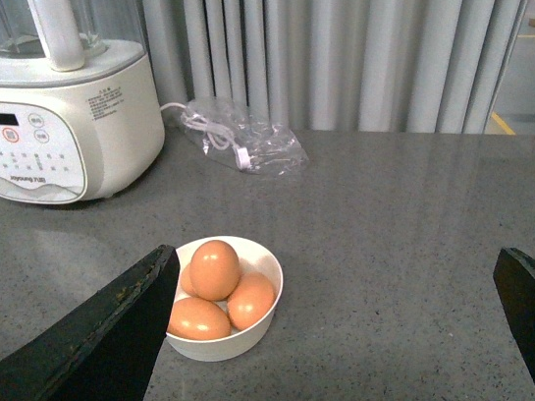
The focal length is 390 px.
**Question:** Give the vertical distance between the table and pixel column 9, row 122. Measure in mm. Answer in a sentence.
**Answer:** Relative to the table, the height of pixel column 9, row 122 is 134 mm.

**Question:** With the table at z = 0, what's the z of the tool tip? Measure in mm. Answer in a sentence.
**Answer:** The tool tip's height over the table is 229 mm.

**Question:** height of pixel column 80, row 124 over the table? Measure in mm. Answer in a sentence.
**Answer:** Measured up from the table, pixel column 80, row 124 is at 127 mm.

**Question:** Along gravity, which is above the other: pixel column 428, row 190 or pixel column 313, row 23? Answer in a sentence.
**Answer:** The one that's higher is pixel column 313, row 23.

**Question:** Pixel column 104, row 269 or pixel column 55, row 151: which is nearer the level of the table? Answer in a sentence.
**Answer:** The one that's lower is pixel column 104, row 269.

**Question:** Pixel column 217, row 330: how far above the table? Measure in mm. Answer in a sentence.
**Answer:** Measured up from the table, pixel column 217, row 330 is at 32 mm.

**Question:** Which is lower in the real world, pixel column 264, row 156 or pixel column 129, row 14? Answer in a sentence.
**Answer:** The one that's lower is pixel column 264, row 156.

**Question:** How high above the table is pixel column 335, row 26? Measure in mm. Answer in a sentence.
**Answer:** Pixel column 335, row 26 is 187 mm above the table.

